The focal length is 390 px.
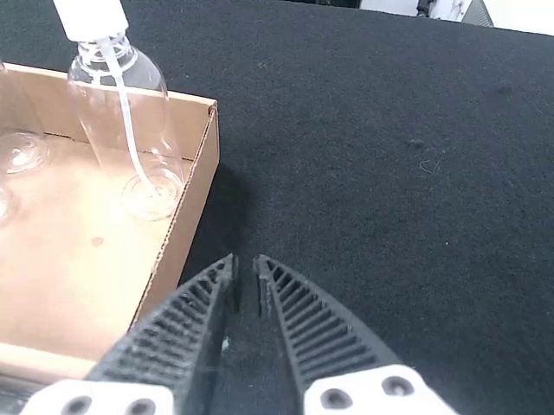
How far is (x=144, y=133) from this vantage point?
0.628ft

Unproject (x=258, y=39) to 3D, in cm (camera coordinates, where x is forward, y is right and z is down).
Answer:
(38.7, -1.3, -16.2)

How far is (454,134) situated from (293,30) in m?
0.19

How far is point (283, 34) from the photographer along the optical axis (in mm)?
395

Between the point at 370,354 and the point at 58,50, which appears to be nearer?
the point at 370,354

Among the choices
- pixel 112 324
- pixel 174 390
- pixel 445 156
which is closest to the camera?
pixel 174 390

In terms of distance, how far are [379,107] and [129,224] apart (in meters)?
0.23

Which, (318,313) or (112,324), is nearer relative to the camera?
(318,313)

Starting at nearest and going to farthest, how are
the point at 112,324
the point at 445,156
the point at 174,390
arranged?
1. the point at 174,390
2. the point at 112,324
3. the point at 445,156

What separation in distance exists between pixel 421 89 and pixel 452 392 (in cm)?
25.6

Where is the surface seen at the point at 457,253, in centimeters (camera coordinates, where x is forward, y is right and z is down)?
(26.1, 12.3, 3.3)

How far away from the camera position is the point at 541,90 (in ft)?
1.20

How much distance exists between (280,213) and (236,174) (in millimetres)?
46

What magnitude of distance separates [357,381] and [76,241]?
0.680 ft

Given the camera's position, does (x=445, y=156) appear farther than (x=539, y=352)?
Yes

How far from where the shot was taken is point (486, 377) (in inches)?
8.56

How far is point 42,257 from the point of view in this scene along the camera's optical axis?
231 mm

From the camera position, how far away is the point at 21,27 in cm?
37.7

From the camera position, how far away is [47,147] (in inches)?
10.87

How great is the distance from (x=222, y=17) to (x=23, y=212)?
272mm

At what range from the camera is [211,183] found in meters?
0.28

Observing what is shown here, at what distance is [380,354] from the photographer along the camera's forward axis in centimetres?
9.1

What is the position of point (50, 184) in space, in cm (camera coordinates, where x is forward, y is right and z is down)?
(25.9, -14.5, -1.2)
